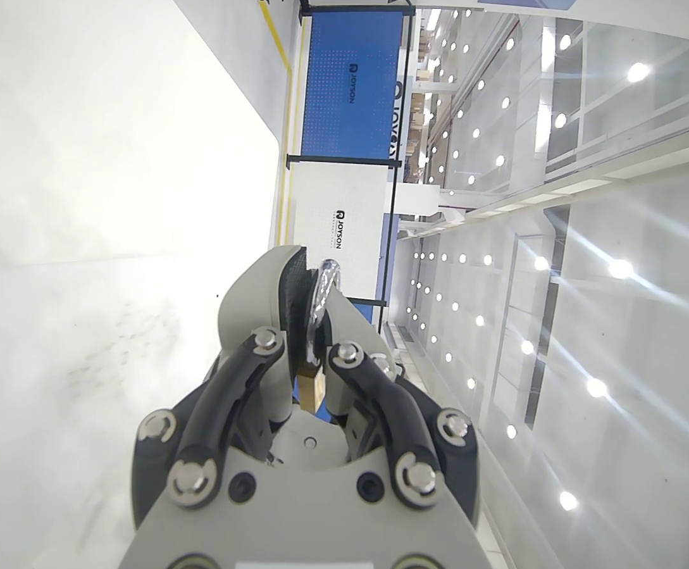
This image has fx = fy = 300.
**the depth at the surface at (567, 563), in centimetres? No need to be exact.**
around 558 cm

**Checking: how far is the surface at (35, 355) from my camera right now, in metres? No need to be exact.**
around 0.17 m

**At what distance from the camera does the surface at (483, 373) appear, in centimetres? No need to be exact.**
around 774 cm

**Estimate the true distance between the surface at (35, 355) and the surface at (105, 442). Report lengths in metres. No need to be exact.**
around 0.12 m

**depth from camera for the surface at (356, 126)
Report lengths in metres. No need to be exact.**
around 2.95 m

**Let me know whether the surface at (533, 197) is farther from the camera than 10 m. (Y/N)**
N

